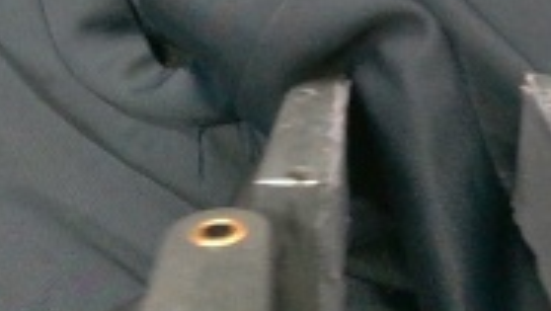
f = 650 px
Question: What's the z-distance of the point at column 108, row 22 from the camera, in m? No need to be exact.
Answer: approximately 0.17 meters

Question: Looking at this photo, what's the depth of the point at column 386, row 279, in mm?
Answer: approximately 108 millimeters

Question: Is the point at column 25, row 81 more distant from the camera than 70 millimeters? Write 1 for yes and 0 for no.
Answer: 1

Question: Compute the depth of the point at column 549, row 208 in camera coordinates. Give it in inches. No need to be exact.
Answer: approximately 3 inches

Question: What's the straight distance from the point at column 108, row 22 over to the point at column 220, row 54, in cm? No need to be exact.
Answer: approximately 5 centimeters

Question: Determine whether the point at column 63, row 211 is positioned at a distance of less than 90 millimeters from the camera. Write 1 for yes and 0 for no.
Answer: 0

